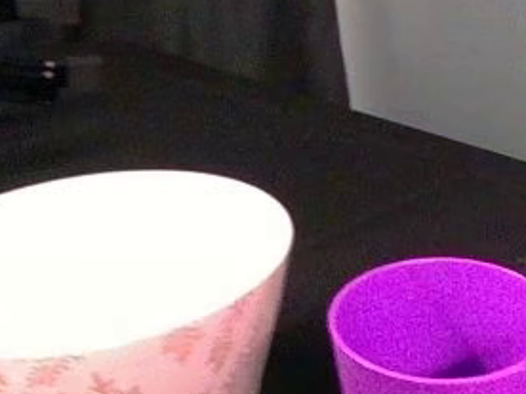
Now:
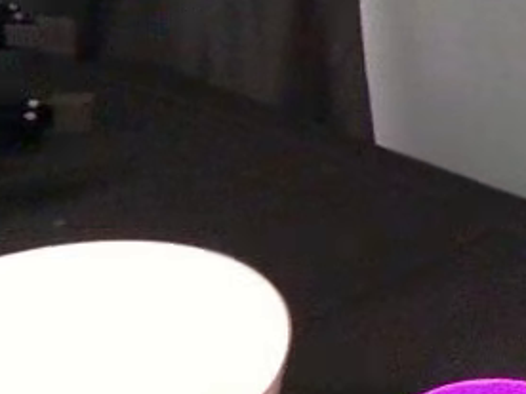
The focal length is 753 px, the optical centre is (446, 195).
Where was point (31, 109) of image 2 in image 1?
[48, 68]
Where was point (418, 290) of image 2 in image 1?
[397, 226]
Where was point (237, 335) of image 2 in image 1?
[245, 244]
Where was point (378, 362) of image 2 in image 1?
hidden
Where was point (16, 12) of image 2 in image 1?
out of view
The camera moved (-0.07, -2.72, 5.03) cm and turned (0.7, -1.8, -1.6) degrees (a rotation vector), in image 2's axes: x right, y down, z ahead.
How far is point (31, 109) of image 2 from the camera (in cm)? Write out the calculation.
Match in image 1: (48, 68)
Lens distortion: small
With the camera's turn undone = (48, 68) rotated by (-0.7, 1.8, 1.6) degrees = (82, 69)
Parallax in x = 82 - 31 = 51 px
Pixels from centre = 82 - 446 = -364 px
Depth = (focal length × move right - pixels from centre × move ahead) / parallax = (753 × (-0.07) - (-364) × 5.03) / 51 = (-52.71 - (-1830.92)) / 51 = 1778.21 / 51 = 34.9 cm
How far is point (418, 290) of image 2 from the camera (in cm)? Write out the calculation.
Match in image 1: (397, 226)
Lens distortion: small
With the camera's turn undone = (397, 226) rotated by (-0.7, 1.8, 1.6) degrees = (420, 234)
Parallax in y = 234 - 290 = -56 px
Pixels from centre = 234 - 195 = 39 px
Depth = (focal length × move down - pixels from centre × move ahead) / parallax = (753 × (-2.72) - 39 × 5.03) / (-56) = (-2048.16 - 196.17) / (-56) = -2244.33 / (-56) = 40.1 cm
